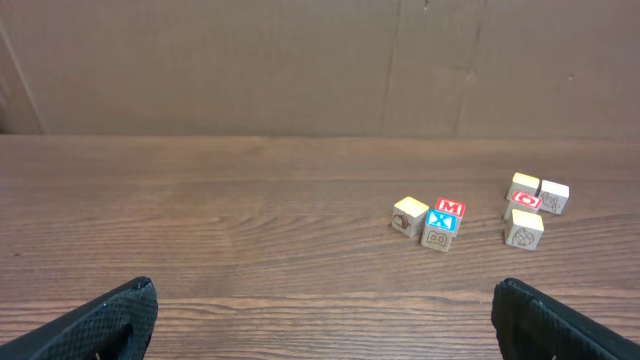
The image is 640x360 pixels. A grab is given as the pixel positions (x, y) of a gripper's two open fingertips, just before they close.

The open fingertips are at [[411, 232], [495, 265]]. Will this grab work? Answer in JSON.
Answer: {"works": false, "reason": "finger_hits_object"}

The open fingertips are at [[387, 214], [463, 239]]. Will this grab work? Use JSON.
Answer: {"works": true}

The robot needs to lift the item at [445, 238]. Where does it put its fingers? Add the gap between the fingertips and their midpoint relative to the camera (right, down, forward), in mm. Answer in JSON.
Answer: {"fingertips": [[387, 214], [465, 234]], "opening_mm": 90, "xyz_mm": [122, 51, 383]}

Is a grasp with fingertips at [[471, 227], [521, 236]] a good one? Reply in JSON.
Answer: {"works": false, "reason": "finger_hits_object"}

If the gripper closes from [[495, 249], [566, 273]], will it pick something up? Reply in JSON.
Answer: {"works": false, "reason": "misses"}

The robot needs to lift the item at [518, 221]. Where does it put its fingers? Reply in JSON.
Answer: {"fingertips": [[495, 229], [545, 241]]}

